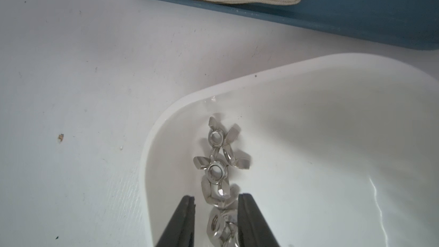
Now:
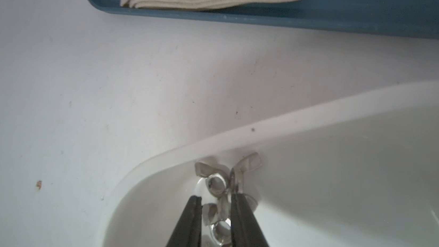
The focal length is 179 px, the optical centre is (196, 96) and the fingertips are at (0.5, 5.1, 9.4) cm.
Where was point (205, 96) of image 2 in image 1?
[215, 71]
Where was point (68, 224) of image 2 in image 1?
[87, 170]
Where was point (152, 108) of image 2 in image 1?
[171, 77]
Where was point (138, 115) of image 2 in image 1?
[158, 82]
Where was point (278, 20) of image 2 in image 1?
[275, 17]
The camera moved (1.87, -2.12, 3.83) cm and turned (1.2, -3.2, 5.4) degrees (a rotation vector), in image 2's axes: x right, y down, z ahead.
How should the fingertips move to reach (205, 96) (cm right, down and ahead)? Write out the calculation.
Match in image 1: (215, 71)
Lens distortion: small, but non-square pixels can throw off triangulation
Depth ≈ 13.3 cm
Right of the camera = (x - centre x) × depth / focal length = (205 - 196) × 13.3 / 179 = 0.7 cm
Down from the camera = (y - centre y) × depth / focal length = (96 - 96) × 13.3 / 179 = 0.0 cm
From the fingertips = (right, down, depth) - fingertips = (0.7, 0.0, 13.3) - (0.5, 5.1, 9.4) = (0.2, -5.1, 3.9) cm
Between the fingers? no
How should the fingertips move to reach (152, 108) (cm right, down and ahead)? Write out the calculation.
Match in image 1: (171, 77)
Lens distortion: small
With the camera's turn undone = (171, 77) rotated by (-1.2, 3.2, -5.4) degrees = (180, 83)
Parallax in x = 180 - 152 = 28 px
Pixels from centre = 180 - 196 = -16 px
Depth = (focal length × move right - pixels from centre × move ahead) / parallax = (179 × 1.87 - (-16) × 3.83) / 28 = (334.73 - (-61.28)) / 28 = 396.01 / 28 = 14.1 cm
Right of the camera = (x - centre x) × depth / focal length = (152 - 196) × 14.1 / 179 = -3.5 cm
Down from the camera = (y - centre y) × depth / focal length = (108 - 96) × 14.1 / 179 = 0.9 cm
From the fingertips = (right, down, depth) - fingertips = (-3.5, 0.9, 14.1) - (0.5, 5.1, 9.4) = (-4.0, -4.2, 4.7) cm
Between the fingers? no
